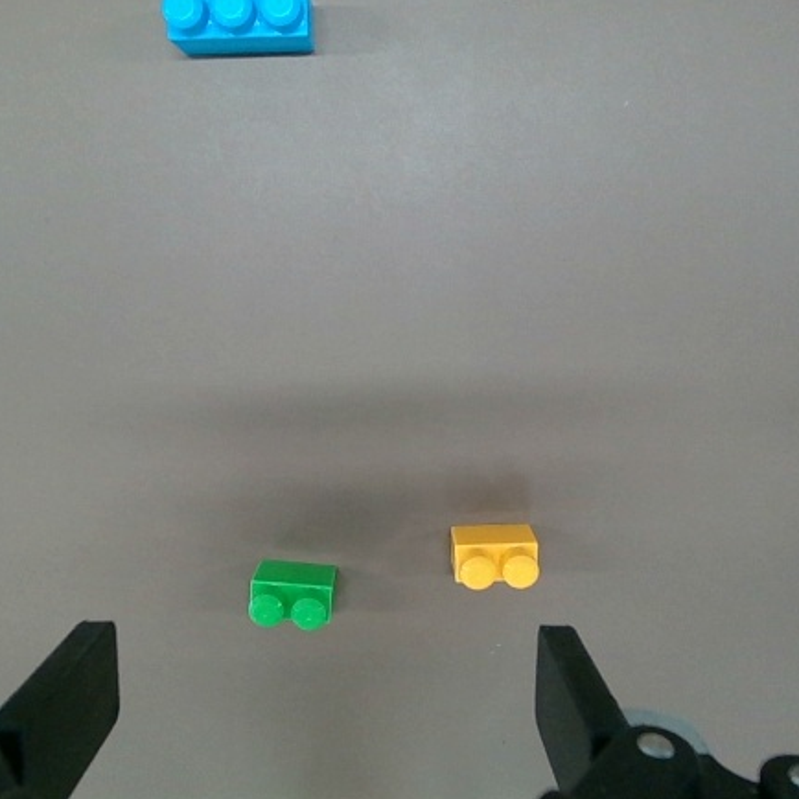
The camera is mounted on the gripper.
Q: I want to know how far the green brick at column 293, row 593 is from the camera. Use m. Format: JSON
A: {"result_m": 0.536}
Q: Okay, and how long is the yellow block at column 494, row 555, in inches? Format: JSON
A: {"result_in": 2.5}
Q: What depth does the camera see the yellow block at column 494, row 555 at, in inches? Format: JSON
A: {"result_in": 20.9}
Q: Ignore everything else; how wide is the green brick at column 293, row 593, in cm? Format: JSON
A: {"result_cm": 6.4}
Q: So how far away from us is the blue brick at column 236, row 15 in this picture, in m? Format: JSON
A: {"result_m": 0.457}
